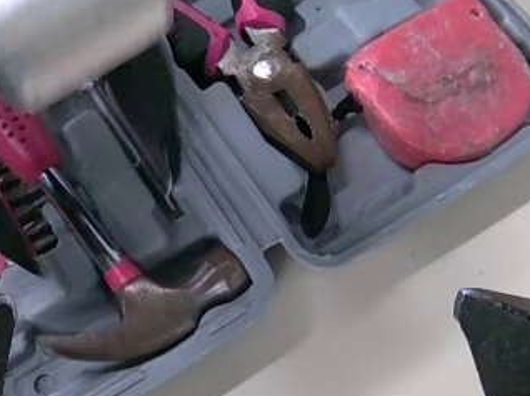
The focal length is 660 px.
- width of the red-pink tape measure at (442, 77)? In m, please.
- 0.059 m
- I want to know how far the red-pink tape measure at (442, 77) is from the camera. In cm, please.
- 23.3 cm
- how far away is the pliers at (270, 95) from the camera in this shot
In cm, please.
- 24.3 cm
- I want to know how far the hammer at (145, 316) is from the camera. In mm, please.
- 227 mm
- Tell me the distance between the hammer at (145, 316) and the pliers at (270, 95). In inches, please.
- 3.7 in
